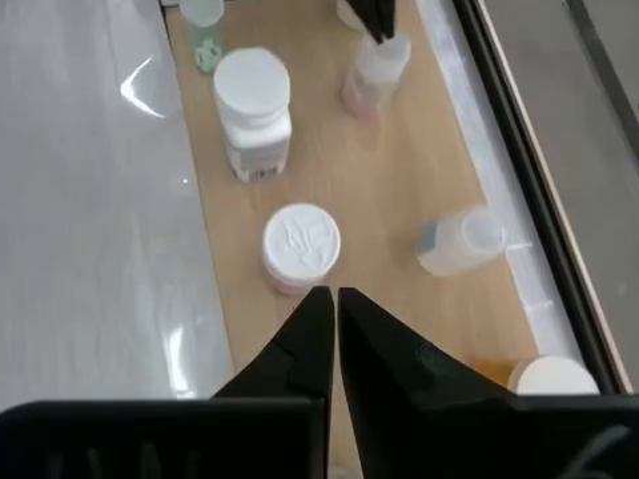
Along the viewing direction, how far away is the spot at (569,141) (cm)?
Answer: That's 152.5 cm.
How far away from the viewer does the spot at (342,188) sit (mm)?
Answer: It's 301 mm away.
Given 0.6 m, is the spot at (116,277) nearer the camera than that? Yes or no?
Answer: Yes
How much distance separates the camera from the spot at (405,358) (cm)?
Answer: The camera is 7.1 cm from the spot at (405,358).
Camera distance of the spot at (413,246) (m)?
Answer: Depth: 0.297 m.
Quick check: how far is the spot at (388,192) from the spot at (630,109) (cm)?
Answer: My estimate is 174.2 cm.
